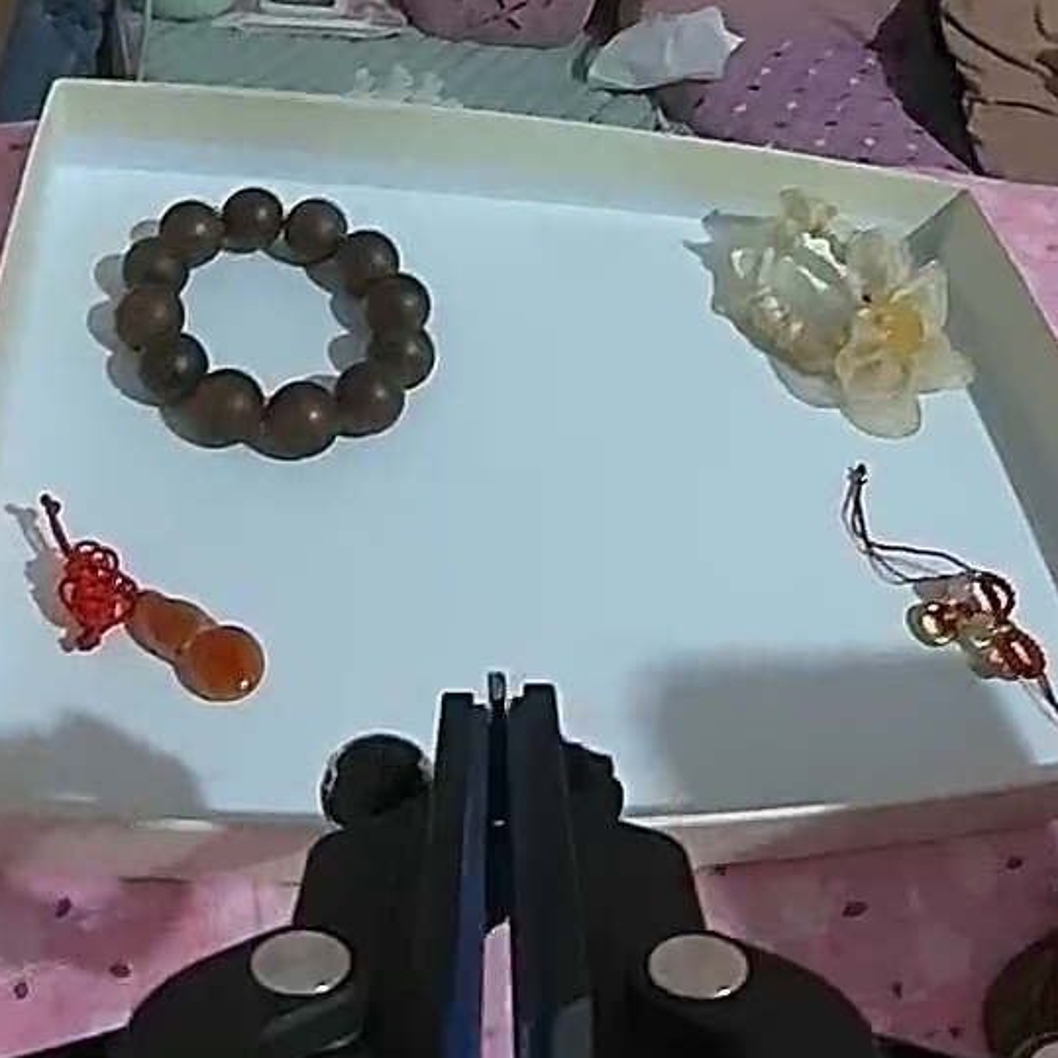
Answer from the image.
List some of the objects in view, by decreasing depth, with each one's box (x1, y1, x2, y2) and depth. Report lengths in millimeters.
- cream flower hair tie: [703, 188, 970, 440], 377 mm
- brown bead bracelet: [112, 186, 436, 459], 304 mm
- red cord charm: [39, 497, 265, 703], 264 mm

